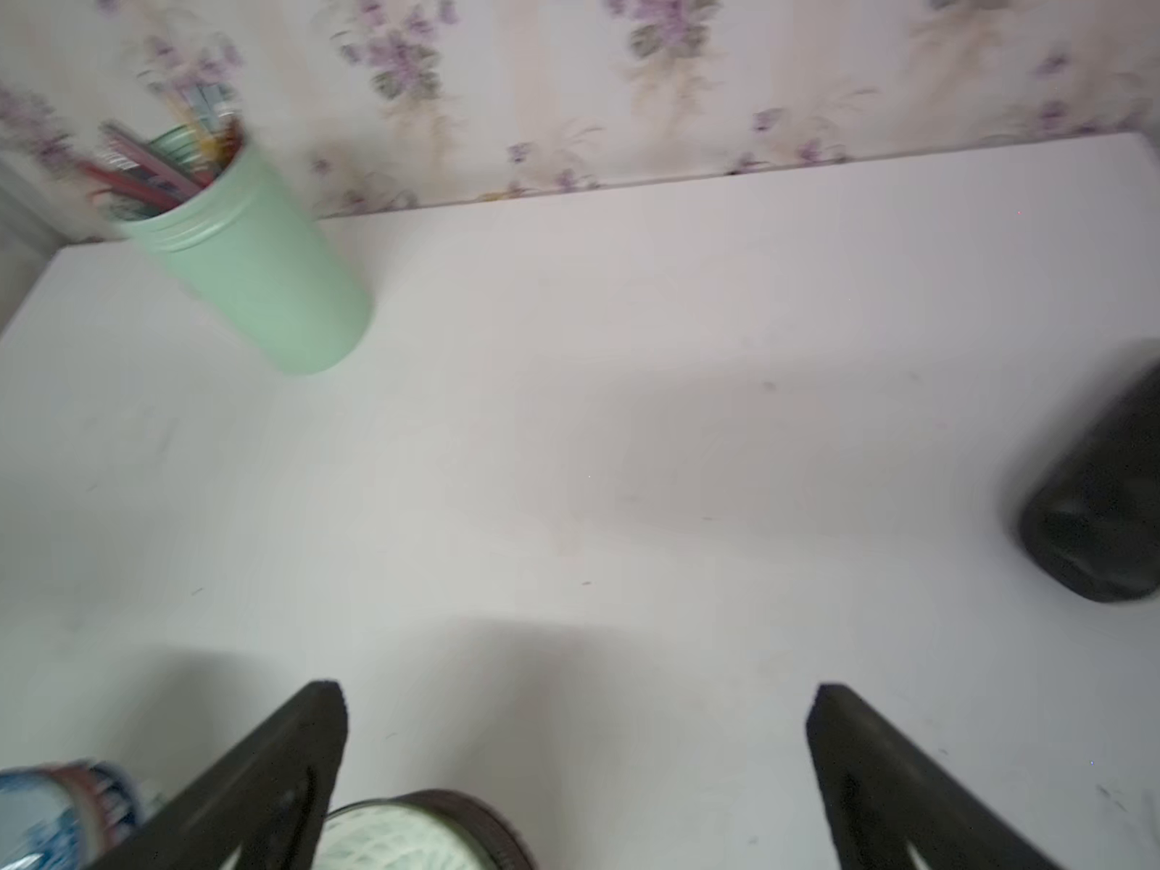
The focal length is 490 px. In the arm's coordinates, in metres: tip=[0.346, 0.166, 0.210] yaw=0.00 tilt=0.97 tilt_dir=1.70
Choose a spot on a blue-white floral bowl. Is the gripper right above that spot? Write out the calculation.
Blue-white floral bowl: pixel (7, 823)
Spot straight below the gripper: (632, 714)
Offset right in the image ≈ -0.315 m
Offset up in the image ≈ -0.049 m
Image right, in the arm's axes = (cos(yaw), sin(yaw)) = (cos(0.00), sin(0.00)) = (1.000, 0.000)
Image up, in the arm's axes = (-sin(yaw), cos(yaw)) = (0.000, 1.000)
Move = offset right · image right + offset up · image up = -0.315 · (1.000, 0.000) + (-0.049) · (0.000, 1.000) = (-0.315, -0.049) m
Target = tip + move = (0.346, 0.166) + (-0.315, -0.049) = (0.031, 0.117) m
Distance to move = √((-0.315)² + (-0.049)²) = 0.319 m
Lined up (within 0.02 m)? 0.319 ≥ 0.02, so no
